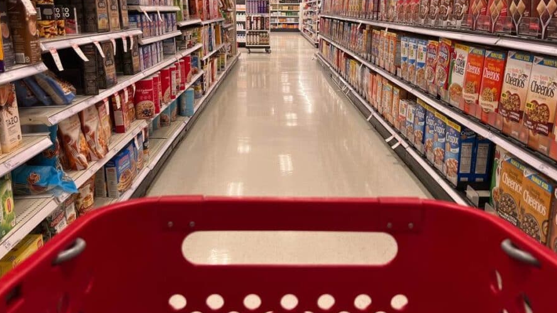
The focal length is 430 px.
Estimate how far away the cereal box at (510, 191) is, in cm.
208.8
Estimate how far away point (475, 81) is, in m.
2.44
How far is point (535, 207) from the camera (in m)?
1.87
